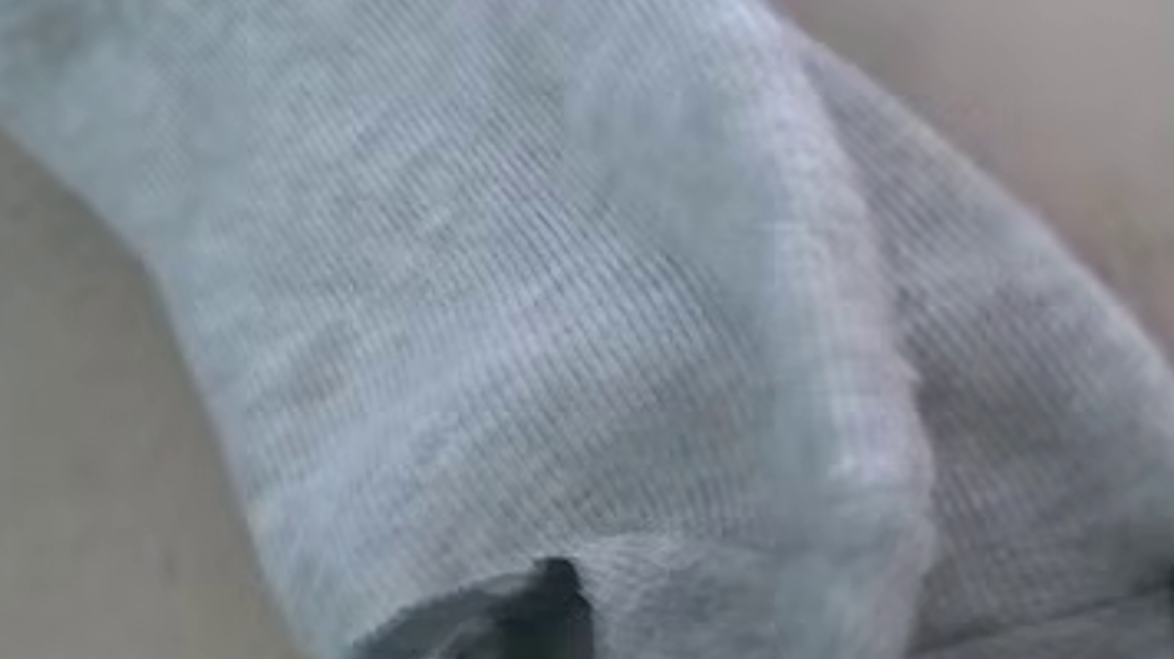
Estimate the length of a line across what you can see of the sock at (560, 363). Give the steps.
True span: about 7.7 cm
Edges: (295, 629), (852, 72)
Span in the image = sqrt((852 - 295)^2 + (629 - 72)^2) = 788 px
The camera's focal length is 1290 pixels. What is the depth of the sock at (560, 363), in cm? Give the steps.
Depth = focal length * true span / span in the image = 1290 * 7.7 / 788 = 12.6 cm
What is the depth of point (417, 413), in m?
0.13
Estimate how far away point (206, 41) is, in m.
0.16
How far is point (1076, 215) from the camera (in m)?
0.12
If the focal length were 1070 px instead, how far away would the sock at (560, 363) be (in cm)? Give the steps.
Depth = focal length * true span / span in the image = 1070 * 7.7 / 788 = 10.5 cm
